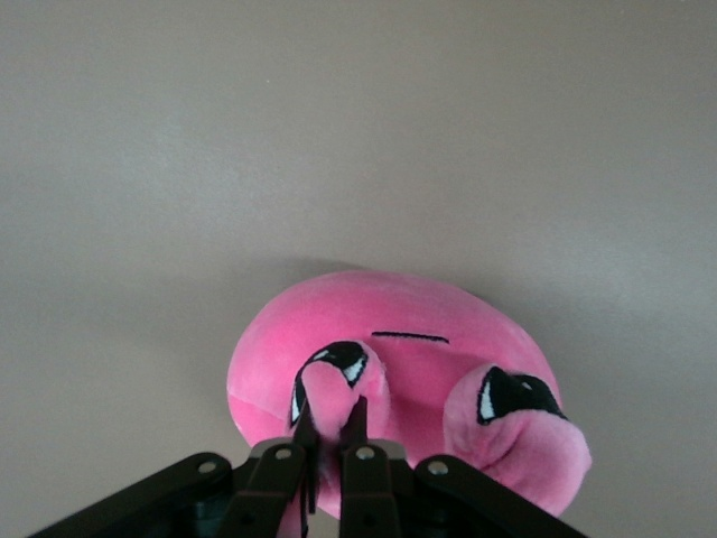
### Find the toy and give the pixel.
column 403, row 346

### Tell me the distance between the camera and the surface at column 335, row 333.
Around 7.6 inches

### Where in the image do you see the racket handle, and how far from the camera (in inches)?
I'd need a view that shows the racket handle, and this one doesn't.

